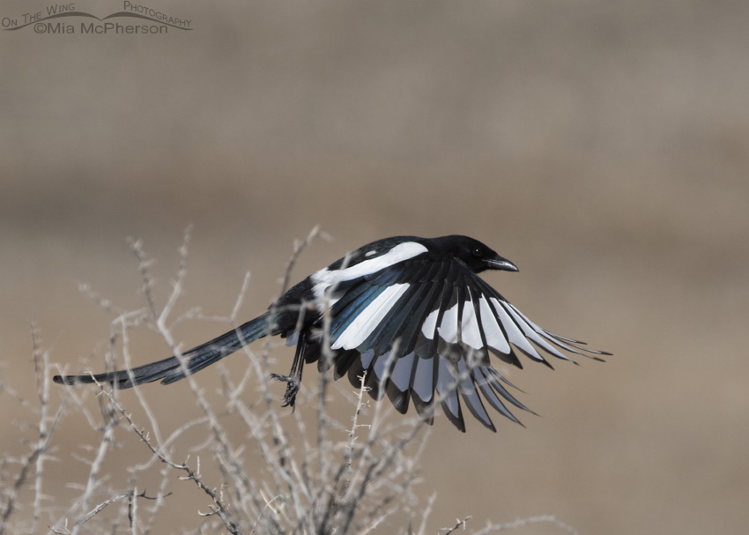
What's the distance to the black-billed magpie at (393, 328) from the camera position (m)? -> 1.20 m.
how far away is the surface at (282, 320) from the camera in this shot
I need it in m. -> 1.31 m.
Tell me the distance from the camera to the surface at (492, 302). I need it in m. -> 1.23 m.
